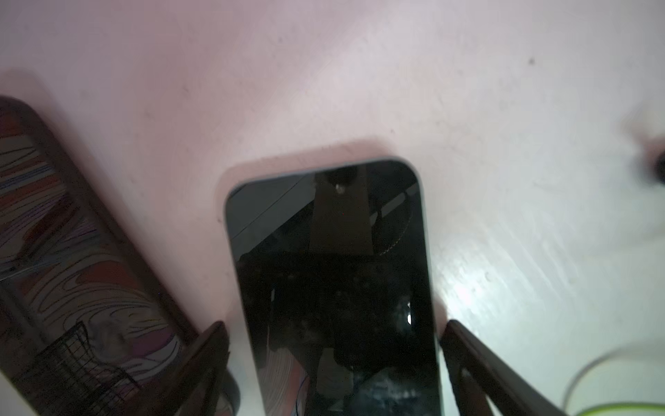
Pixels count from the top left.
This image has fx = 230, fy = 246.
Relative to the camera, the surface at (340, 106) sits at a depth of 84 mm.
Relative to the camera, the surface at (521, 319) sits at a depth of 96 mm.
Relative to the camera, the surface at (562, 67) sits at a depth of 82 mm.
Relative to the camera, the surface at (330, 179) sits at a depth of 84 mm.
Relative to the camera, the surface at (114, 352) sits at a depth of 92 mm.
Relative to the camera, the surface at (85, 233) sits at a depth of 85 mm.
